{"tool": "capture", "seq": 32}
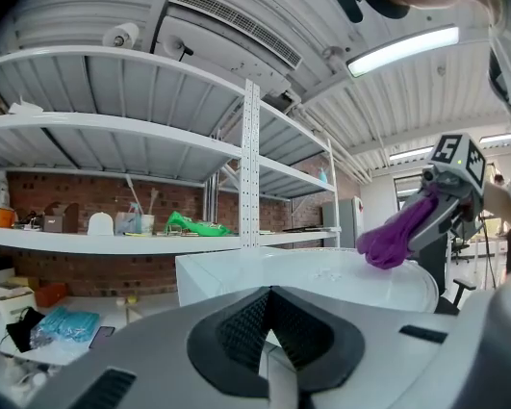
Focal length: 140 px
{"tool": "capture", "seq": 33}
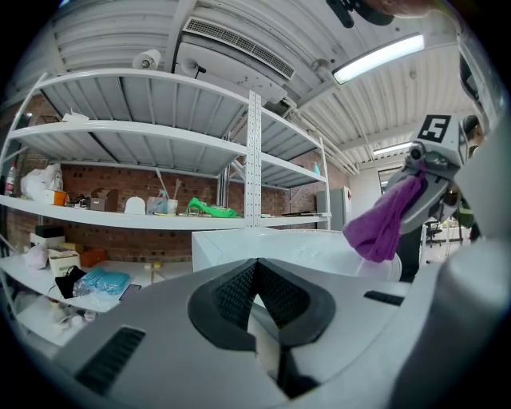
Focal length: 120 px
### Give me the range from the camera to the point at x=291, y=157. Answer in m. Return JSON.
{"answer_m": 1.66}

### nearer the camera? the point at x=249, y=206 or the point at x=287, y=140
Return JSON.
{"answer": "point at x=249, y=206"}

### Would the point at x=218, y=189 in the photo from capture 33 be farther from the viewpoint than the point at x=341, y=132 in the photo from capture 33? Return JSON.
{"answer": false}

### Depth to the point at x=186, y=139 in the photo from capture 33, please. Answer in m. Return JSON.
{"answer_m": 0.50}

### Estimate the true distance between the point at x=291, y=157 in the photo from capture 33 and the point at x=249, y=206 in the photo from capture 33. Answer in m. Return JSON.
{"answer_m": 1.32}

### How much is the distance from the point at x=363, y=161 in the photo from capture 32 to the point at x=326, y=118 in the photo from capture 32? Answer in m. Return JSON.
{"answer_m": 2.36}

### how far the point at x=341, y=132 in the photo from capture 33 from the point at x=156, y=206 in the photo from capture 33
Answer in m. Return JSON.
{"answer_m": 3.55}

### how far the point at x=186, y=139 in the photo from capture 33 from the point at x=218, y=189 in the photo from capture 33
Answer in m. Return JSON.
{"answer_m": 0.69}

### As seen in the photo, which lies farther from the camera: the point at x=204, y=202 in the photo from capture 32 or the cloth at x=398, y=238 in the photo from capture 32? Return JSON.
{"answer": "point at x=204, y=202 in the photo from capture 32"}

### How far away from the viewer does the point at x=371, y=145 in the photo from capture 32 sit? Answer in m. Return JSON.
{"answer_m": 2.56}

